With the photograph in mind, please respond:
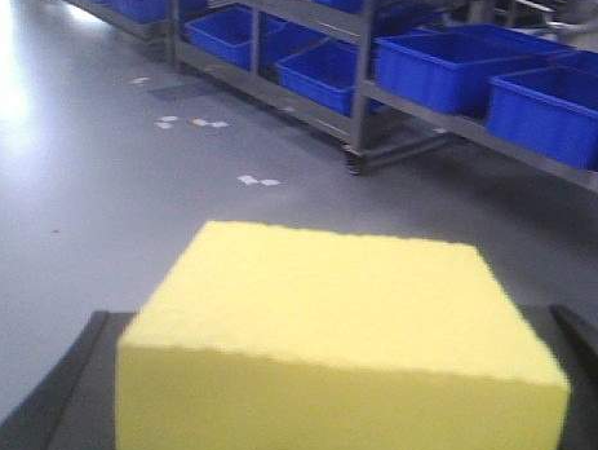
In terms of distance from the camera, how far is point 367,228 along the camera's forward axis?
2088 mm

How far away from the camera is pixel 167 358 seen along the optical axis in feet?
0.259

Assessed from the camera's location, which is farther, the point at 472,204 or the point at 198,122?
the point at 198,122

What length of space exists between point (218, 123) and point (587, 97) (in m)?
1.486

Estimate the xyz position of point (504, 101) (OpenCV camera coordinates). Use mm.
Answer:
(589, -355, 1776)

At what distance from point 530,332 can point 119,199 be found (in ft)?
7.027

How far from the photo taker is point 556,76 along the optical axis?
202.3 cm

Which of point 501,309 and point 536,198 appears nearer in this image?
point 501,309

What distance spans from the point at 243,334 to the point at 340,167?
2392mm

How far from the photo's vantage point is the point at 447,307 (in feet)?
0.302

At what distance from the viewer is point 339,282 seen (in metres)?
0.095

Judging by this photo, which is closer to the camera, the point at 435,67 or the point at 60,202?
the point at 435,67

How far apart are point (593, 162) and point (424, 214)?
2.141 ft

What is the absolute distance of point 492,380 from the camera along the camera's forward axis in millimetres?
78

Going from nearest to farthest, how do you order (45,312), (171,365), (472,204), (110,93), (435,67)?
(171,365), (45,312), (435,67), (472,204), (110,93)

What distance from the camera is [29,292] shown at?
169.4 cm

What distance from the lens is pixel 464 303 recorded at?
94mm

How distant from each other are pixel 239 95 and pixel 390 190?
3.589 feet

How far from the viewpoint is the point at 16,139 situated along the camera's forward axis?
246.3cm

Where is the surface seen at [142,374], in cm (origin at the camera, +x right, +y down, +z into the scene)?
(-1.9, 1.8, 8.0)

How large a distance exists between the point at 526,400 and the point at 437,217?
2.125 m

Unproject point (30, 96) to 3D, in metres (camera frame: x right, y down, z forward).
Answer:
(-1.181, -0.570, 2.826)

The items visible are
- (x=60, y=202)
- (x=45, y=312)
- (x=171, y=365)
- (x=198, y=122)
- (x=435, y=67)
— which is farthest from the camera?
(x=198, y=122)
